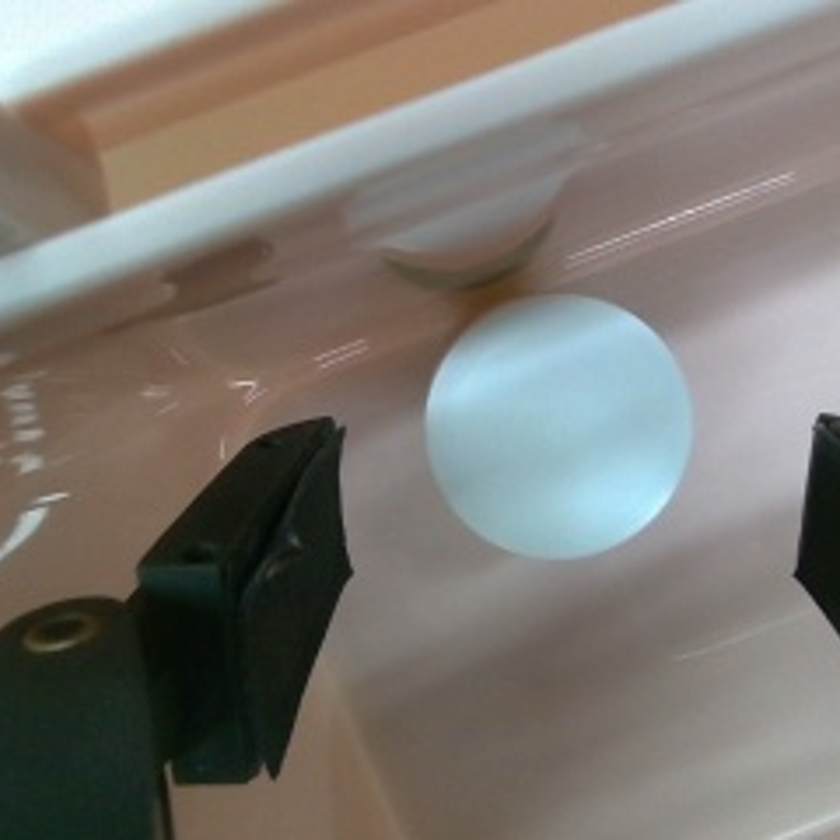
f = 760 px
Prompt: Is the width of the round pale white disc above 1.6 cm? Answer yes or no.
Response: yes

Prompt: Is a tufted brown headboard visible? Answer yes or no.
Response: no

